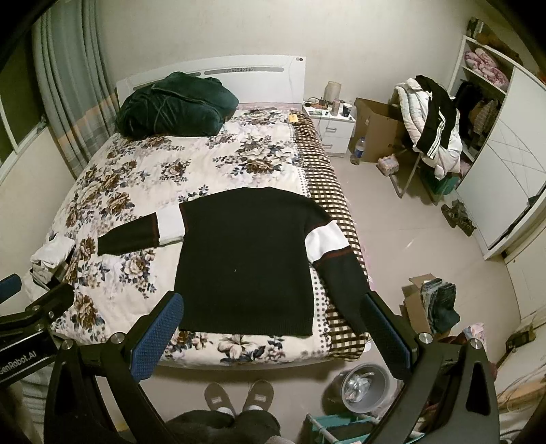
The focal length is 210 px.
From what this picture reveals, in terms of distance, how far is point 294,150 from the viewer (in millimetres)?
1181

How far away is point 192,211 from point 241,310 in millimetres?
480

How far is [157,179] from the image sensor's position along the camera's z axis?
39.07 inches

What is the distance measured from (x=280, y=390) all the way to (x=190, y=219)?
94.8 cm

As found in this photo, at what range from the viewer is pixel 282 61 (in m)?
1.408

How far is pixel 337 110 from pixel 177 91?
1356mm

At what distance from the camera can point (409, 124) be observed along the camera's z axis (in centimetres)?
133.9

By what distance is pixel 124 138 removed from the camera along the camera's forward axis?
126.4 cm

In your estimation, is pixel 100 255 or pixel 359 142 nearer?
pixel 100 255

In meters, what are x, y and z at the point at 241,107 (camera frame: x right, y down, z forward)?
(-0.269, -1.093, 1.607)

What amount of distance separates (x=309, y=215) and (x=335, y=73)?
1.668 m

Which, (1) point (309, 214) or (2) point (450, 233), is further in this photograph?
(2) point (450, 233)

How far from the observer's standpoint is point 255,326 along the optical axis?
2.098 ft

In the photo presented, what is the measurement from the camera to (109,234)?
0.770 meters

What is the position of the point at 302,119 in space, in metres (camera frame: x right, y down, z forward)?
(0.242, -0.877, 1.466)

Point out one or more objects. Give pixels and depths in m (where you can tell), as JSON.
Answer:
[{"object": "black sweater", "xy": [246, 260], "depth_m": 0.751}, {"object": "nightstand", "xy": [331, 126], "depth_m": 1.692}, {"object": "clothes-laden chair", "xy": [430, 130], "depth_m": 1.185}, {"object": "basin", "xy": [362, 386]}, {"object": "floral bed cover", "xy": [143, 171], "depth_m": 1.030}]

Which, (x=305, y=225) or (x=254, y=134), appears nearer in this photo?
(x=305, y=225)

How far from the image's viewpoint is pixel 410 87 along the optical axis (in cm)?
119.6
